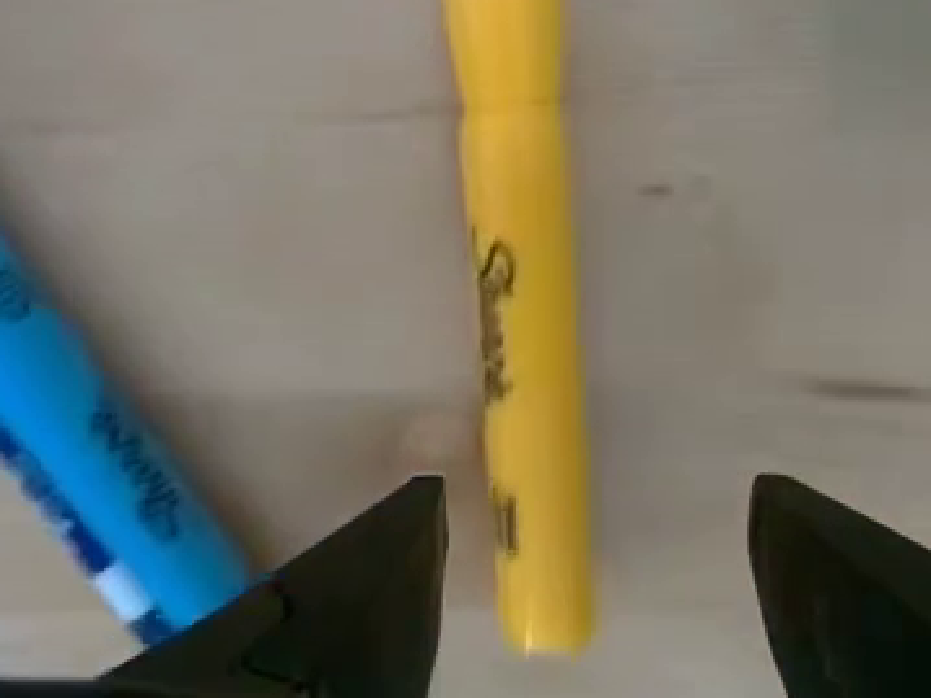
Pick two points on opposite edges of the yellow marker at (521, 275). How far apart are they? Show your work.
Actual size: about 1.7 cm
Opposite edges: (476, 278), (576, 272)
Size in the image = sqrt((576 - 476)^2 + (278 - 272)^2) = 100 px
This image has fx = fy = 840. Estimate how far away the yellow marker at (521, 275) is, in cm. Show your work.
Depth = focal length * actual size / size in the image = 840 * 1.7 / 100 = 14.3 cm
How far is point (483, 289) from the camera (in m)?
0.14
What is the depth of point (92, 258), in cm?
14.8
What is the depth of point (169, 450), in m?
0.16
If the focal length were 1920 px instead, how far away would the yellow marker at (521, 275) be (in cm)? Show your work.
Depth = focal length * actual size / size in the image = 1920 * 1.7 / 100 = 32.6 cm
